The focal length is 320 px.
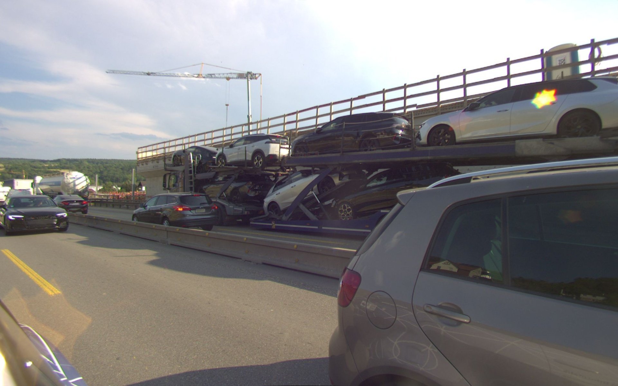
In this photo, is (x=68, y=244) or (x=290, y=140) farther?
(x=290, y=140)

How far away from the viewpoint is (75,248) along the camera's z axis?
8.86m

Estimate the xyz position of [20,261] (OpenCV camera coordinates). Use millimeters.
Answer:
(-6340, 1513, 7169)

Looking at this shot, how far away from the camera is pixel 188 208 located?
34.8ft

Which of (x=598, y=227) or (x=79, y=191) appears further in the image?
(x=79, y=191)

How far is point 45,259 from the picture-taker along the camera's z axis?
740cm

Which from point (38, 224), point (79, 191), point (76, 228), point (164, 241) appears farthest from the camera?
point (79, 191)

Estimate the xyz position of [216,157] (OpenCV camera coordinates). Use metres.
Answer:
(-4.26, -1.64, 15.53)

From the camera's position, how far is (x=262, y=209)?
43.6ft

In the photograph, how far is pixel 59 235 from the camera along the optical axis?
1158cm

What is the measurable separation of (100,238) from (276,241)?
20.0 ft

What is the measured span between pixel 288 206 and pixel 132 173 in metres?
37.1

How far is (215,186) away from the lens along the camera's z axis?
49.3ft

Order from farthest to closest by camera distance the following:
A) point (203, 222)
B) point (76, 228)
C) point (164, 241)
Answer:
point (76, 228) → point (203, 222) → point (164, 241)

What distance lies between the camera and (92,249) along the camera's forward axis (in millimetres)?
8632

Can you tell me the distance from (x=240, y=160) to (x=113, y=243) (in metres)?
5.66

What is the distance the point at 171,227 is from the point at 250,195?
4612 millimetres

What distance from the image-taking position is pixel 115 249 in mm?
8558

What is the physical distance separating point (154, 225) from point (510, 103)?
1019 cm

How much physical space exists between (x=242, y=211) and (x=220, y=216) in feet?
6.81

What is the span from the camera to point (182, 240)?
352 inches

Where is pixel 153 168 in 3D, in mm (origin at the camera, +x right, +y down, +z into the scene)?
(-16129, -2406, 34378)

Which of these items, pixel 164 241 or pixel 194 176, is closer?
pixel 164 241
